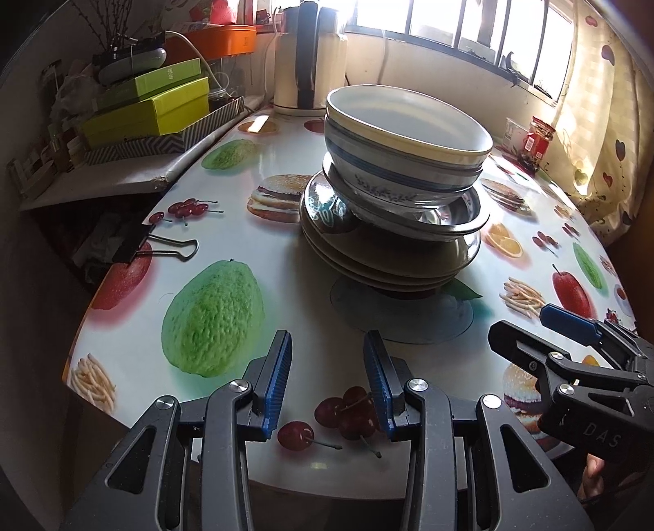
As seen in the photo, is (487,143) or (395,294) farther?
(395,294)

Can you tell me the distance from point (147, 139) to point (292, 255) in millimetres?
345

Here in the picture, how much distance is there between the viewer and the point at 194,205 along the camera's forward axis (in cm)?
22.6

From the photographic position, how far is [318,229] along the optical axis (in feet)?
0.537

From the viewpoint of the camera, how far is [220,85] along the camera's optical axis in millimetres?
411

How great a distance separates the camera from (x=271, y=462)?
0.341 feet

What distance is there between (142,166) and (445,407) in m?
0.449

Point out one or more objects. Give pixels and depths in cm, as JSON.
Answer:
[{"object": "black binder clip", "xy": [135, 245], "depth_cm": 18.8}]

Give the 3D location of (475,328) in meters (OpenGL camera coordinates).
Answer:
(0.111, -0.040, -0.160)

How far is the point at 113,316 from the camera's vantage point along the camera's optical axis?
144mm

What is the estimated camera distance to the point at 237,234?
0.204 m

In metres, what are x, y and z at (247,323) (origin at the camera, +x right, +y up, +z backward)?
(-0.051, -0.032, -0.155)

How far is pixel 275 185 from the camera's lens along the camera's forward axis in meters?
0.250

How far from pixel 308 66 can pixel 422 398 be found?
1.403 ft

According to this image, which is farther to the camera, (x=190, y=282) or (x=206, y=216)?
(x=206, y=216)

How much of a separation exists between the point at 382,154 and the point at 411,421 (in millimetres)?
114

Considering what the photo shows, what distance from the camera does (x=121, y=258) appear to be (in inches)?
7.03

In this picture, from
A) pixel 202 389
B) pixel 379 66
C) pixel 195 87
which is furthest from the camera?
pixel 379 66
